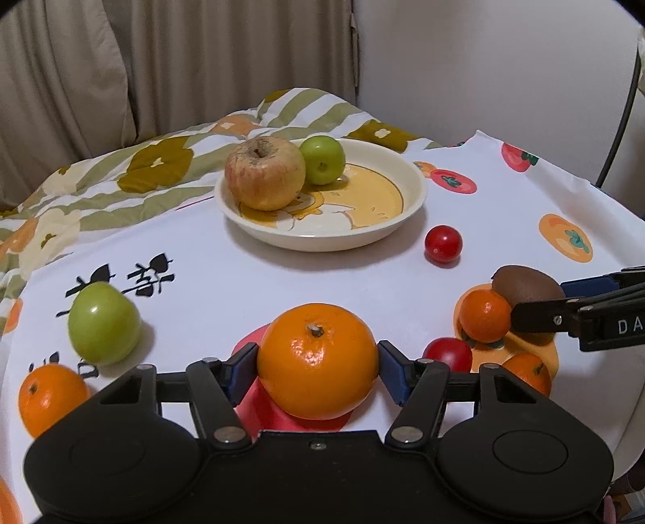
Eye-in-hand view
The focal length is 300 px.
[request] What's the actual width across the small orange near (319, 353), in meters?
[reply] about 0.056 meters
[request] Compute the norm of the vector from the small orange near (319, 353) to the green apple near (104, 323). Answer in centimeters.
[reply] about 13.6 centimeters
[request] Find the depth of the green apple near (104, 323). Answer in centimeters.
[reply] about 15.1 centimeters
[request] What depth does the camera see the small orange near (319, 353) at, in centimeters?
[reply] about 12.4 centimeters
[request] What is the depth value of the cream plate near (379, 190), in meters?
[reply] about 0.303 meters
